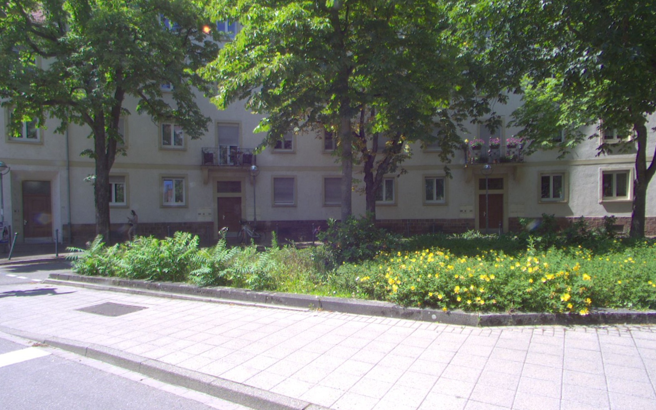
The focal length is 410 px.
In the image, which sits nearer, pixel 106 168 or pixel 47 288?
pixel 47 288

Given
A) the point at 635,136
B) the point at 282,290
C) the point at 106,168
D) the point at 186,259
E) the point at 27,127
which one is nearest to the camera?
the point at 282,290

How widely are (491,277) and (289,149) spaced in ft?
65.2

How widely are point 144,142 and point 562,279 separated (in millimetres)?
21298

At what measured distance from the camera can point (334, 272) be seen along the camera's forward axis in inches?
266

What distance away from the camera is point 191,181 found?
22.5 metres

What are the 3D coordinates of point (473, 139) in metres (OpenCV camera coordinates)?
(8.48, -3.67, 24.40)

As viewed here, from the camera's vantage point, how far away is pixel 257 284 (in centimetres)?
687

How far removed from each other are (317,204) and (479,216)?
9.53 meters

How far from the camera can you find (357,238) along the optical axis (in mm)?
7790

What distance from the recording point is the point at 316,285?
749cm

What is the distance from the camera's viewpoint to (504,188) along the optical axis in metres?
24.2

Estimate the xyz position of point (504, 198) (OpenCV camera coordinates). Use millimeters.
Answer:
(10149, -330, 24144)

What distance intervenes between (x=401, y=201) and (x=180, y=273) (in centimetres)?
1804

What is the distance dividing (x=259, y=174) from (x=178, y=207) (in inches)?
192

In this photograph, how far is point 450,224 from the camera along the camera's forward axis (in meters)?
24.4

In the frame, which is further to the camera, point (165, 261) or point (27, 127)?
point (27, 127)

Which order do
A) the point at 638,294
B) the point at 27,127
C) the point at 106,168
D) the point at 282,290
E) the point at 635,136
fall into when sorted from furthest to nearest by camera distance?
the point at 635,136 > the point at 27,127 > the point at 106,168 > the point at 282,290 > the point at 638,294

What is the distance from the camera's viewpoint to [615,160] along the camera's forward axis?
74.4 ft

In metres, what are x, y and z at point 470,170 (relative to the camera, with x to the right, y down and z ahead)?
(8.07, -1.89, 23.63)

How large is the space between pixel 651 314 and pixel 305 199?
789 inches

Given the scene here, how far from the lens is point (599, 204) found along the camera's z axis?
75.1 feet

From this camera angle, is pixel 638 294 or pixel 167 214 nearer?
pixel 638 294
